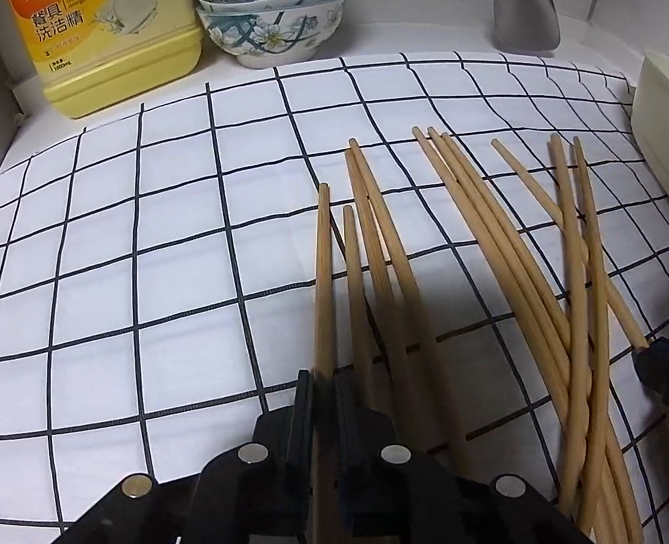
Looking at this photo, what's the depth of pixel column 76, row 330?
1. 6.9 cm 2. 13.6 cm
2
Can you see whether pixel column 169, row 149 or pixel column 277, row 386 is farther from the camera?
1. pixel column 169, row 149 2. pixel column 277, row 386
1
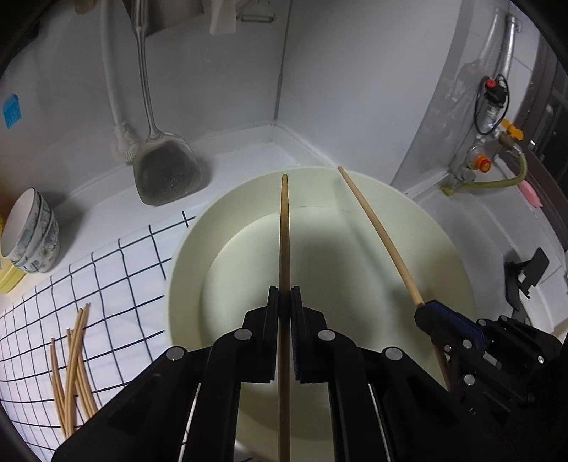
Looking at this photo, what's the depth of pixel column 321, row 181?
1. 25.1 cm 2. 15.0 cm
1
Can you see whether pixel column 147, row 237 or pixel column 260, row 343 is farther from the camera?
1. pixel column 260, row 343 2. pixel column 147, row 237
2
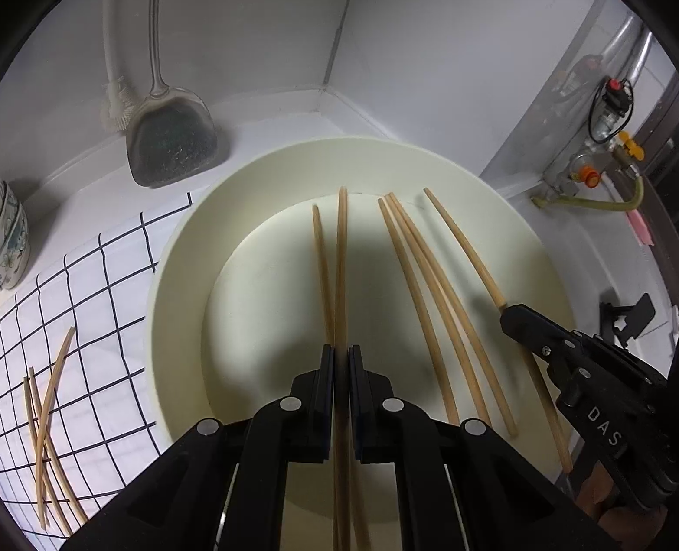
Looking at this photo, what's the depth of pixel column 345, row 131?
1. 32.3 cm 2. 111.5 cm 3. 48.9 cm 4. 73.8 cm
1
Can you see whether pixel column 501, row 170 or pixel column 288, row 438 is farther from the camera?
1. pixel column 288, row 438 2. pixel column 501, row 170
2
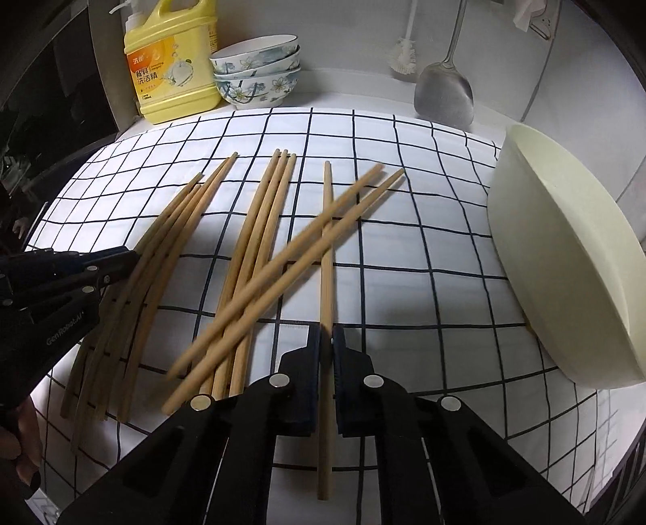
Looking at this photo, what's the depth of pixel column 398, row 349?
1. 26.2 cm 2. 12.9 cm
2
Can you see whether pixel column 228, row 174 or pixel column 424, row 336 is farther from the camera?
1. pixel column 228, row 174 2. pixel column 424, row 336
1
